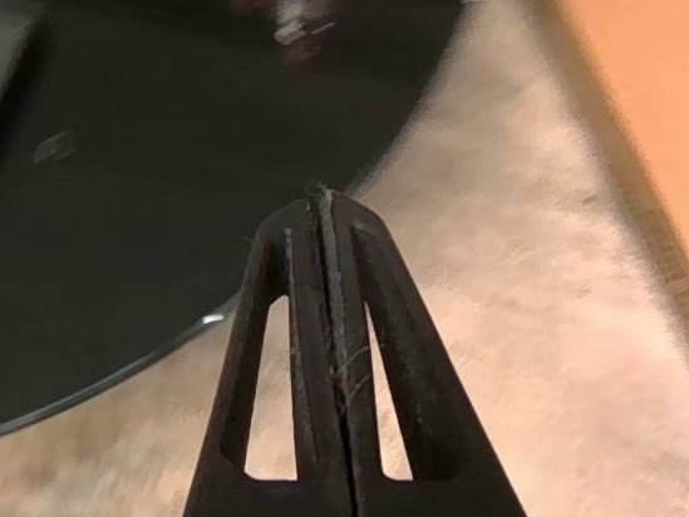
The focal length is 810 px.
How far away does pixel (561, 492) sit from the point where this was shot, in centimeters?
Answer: 86.2cm
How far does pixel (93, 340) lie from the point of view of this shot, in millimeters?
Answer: 429mm
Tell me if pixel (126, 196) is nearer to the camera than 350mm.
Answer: No
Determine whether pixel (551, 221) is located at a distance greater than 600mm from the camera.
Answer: Yes
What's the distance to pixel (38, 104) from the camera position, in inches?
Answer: 18.5in
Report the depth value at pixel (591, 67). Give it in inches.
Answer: 36.5in
